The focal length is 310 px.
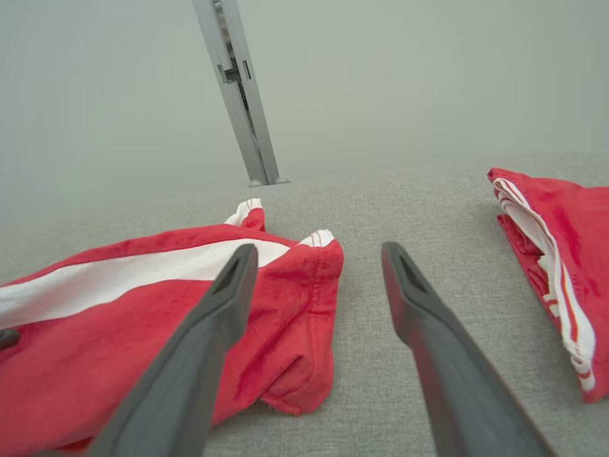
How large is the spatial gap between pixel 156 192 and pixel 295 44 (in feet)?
1.647

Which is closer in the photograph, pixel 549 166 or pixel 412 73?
pixel 549 166

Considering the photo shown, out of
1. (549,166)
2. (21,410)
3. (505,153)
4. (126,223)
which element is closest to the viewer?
(21,410)

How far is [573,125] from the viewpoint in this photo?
0.645m

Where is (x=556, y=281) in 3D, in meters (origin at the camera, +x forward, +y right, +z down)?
(0.187, 0.153, 0.032)

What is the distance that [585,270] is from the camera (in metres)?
0.196

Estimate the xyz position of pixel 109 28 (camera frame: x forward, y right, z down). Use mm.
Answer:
(615, -390, -401)

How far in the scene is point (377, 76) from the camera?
24.54 inches

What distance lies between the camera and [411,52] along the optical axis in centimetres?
59.6

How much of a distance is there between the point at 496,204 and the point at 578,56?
1.731 feet

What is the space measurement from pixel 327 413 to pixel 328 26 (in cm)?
63.0

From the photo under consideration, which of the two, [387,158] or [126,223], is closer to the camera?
[126,223]

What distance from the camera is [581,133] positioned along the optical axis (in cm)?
65.3

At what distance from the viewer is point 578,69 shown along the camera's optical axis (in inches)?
23.07

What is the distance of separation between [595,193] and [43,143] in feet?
3.429

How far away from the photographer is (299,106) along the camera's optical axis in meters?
0.669

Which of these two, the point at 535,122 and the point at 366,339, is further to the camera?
the point at 535,122

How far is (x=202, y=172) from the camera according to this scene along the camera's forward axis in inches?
30.70

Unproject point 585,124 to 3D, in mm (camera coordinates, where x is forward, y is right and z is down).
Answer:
(641, 596, -220)

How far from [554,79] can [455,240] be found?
57.7 centimetres

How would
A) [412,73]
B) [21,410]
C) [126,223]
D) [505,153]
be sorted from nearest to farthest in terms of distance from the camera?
[21,410] → [126,223] → [412,73] → [505,153]

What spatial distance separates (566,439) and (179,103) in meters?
0.775

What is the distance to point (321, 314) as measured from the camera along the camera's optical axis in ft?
0.672
